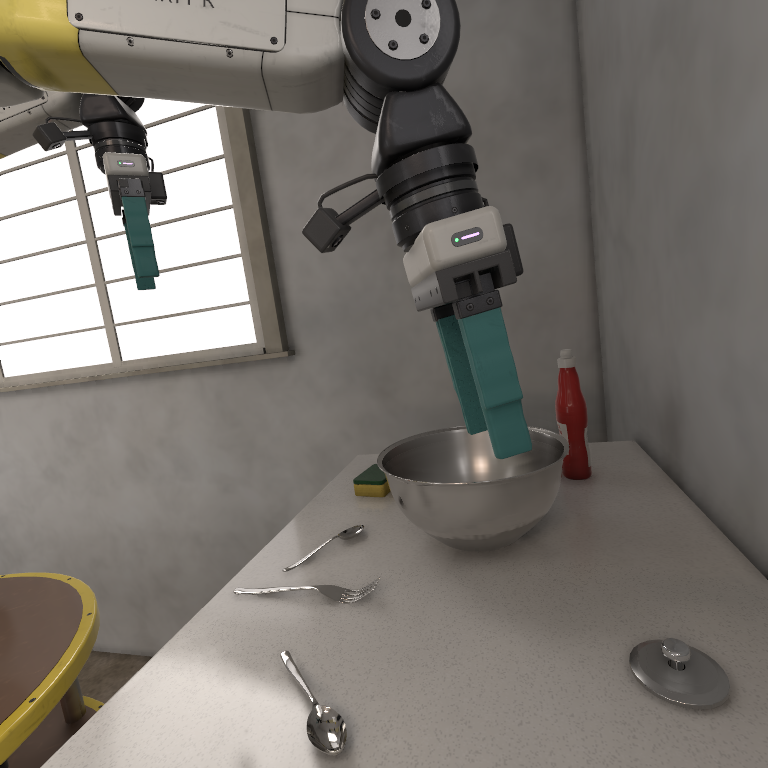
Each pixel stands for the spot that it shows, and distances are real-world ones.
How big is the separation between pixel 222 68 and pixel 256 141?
125.7cm

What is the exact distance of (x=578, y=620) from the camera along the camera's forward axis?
43.3 cm

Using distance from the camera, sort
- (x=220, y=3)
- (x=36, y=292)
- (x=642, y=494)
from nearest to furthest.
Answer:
(x=220, y=3), (x=642, y=494), (x=36, y=292)

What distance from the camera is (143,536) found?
1.739 meters

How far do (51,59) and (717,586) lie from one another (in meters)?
0.697

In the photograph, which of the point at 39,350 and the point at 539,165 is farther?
the point at 39,350

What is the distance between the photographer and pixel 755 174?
40.8 centimetres

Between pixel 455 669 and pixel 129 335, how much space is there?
1590 millimetres

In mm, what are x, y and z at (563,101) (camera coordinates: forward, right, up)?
(1122, 455, 716)

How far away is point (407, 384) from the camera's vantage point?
135.2 centimetres

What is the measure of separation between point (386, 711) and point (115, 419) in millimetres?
1673

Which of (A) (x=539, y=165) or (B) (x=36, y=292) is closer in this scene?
(A) (x=539, y=165)

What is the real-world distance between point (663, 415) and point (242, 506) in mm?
1352

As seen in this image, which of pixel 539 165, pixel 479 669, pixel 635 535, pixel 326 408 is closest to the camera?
pixel 479 669

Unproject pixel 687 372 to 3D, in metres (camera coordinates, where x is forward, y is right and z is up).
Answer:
(0.614, 0.421, 0.016)

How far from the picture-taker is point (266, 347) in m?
1.410

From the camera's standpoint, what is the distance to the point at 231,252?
55.87 inches

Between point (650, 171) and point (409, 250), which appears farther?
point (650, 171)

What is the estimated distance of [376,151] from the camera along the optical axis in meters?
0.286

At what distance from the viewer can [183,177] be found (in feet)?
4.661

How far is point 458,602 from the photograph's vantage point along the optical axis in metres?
0.485

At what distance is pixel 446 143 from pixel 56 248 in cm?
182.2

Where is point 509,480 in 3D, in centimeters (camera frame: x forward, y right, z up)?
(49.8, 14.1, -10.8)
